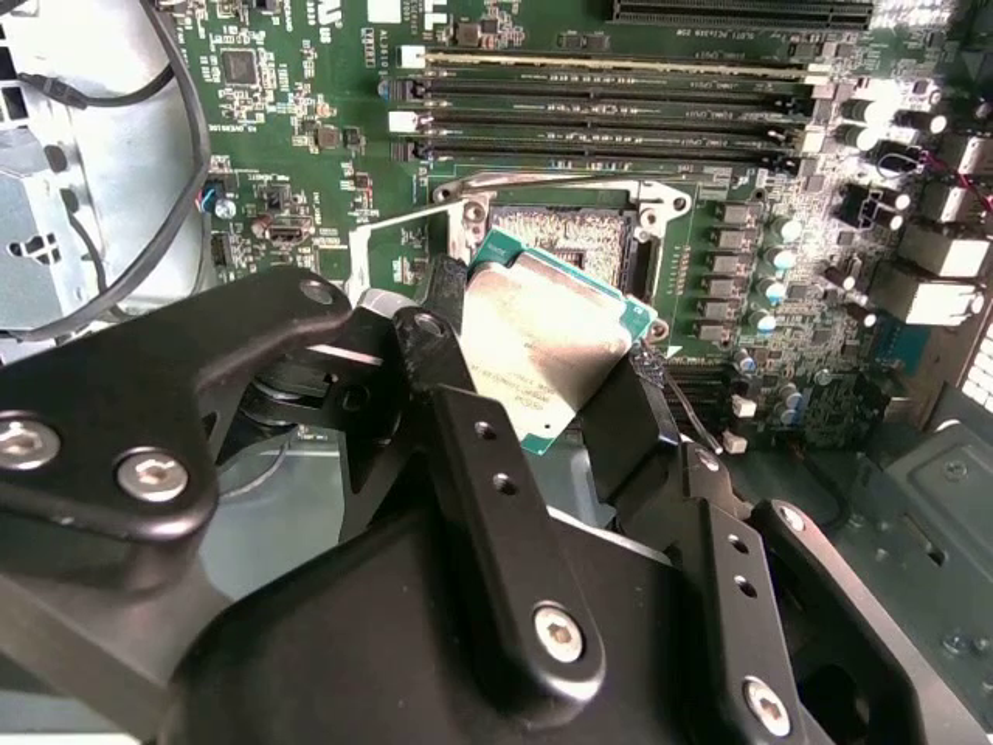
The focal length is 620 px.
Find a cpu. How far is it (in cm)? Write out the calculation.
Pixel: (551, 334)
Edges: (470, 273), (598, 386)
Span in the image = sqrt((598 - 470)**2 + (386 - 273)**2) = 171 px
Actual span ~ 4.2 cm
Depth = focal length * actual span / span in the image = 620 * 4.2 / 171 = 15.2 cm
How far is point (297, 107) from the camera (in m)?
0.23
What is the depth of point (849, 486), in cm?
27.7
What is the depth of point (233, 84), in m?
0.22
